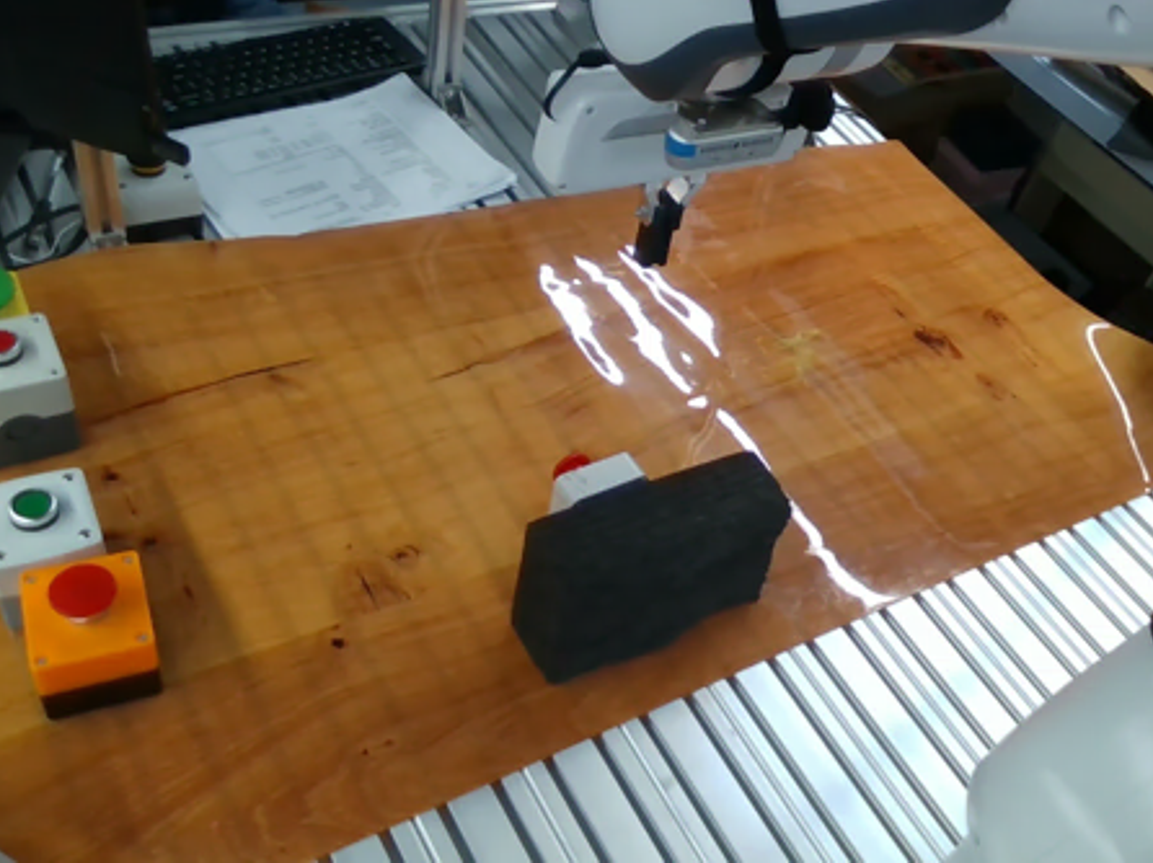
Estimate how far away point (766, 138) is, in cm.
82.7
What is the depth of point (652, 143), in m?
0.772
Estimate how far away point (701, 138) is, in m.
0.793
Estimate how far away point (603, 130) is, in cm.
74.1
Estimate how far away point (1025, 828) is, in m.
0.493
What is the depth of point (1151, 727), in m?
0.484
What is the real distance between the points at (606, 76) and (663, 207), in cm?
12.6
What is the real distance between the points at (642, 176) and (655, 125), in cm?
3.9
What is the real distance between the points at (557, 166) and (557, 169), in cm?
0.2
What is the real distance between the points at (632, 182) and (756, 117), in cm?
10.0
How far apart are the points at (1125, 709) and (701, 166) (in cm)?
47.1
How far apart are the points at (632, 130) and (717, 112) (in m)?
0.057
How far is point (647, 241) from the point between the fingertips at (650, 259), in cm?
2.7
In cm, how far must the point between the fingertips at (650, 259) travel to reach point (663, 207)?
5.7
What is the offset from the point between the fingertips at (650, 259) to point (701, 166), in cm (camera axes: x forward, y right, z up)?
-6.8, 4.1, 5.6
